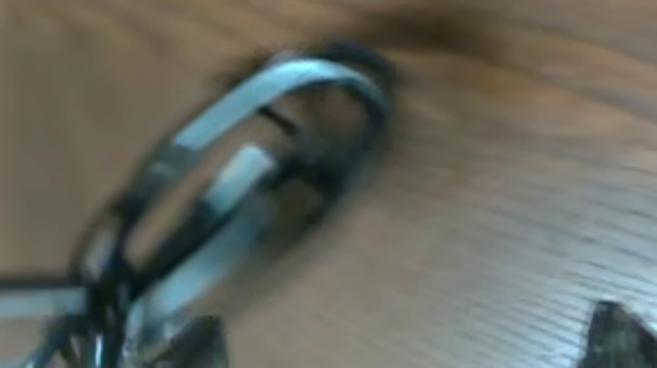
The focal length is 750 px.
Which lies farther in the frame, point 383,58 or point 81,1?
point 81,1

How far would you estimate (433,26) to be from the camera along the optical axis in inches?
9.80

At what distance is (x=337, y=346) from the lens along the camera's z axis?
0.29 m

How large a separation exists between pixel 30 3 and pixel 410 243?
31.8 cm

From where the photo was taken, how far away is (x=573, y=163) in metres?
0.22

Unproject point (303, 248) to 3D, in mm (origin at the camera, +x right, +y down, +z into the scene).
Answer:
(-9, 25, 302)

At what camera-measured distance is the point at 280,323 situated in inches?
12.41

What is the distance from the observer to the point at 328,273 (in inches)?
11.54

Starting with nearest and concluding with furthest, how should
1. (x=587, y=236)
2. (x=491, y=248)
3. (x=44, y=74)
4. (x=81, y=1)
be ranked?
(x=587, y=236)
(x=491, y=248)
(x=81, y=1)
(x=44, y=74)

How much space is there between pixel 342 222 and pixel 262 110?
5.4cm

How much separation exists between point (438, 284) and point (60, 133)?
0.27m

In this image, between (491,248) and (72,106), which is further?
(72,106)

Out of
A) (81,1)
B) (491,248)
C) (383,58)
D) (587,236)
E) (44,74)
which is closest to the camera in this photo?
(587,236)

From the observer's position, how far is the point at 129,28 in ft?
1.26

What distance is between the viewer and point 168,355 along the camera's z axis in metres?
0.09

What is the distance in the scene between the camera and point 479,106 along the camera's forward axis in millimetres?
239

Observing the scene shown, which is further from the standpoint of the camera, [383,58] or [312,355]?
[312,355]

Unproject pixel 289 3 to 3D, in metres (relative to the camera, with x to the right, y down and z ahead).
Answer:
(-0.015, -0.073, 0.299)

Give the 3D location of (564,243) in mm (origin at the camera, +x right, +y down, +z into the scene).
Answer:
(71, 18, 221)

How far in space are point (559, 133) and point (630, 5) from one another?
1.68 inches

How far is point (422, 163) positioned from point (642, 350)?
0.18 metres

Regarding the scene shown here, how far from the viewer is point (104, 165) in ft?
1.34

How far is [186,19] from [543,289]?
0.691 ft
